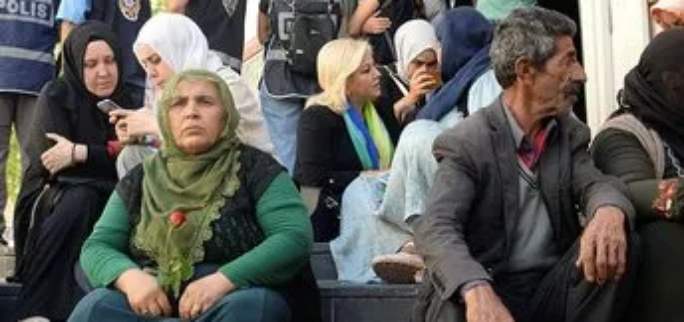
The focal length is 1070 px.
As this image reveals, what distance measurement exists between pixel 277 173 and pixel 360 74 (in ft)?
5.48

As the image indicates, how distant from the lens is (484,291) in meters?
3.05

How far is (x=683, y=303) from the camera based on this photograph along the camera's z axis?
341 cm

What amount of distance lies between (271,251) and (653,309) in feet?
3.97

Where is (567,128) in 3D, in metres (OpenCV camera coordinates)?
(0.75, -0.11, 3.64)

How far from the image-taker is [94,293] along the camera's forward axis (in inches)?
135

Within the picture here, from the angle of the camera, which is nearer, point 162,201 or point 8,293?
point 162,201

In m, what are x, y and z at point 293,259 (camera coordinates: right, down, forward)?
(-0.16, 0.32, 3.53)

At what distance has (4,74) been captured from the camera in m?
6.08

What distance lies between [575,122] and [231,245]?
4.05 ft

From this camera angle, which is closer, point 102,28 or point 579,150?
point 579,150

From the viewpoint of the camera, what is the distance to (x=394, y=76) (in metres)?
6.13

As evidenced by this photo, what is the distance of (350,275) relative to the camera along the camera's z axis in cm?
502

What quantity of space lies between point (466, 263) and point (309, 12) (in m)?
3.76

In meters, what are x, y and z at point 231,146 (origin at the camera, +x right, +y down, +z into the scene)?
(-0.39, -0.05, 3.78)

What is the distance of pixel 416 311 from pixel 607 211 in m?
0.72

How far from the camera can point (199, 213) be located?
11.9 ft

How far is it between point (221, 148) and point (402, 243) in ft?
4.42

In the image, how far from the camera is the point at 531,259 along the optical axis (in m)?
3.55

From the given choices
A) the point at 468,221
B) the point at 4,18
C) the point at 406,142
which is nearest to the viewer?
the point at 468,221

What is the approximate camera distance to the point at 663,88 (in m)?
3.63

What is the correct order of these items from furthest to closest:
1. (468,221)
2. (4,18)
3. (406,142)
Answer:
(4,18) → (406,142) → (468,221)

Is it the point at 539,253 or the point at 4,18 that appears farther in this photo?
the point at 4,18
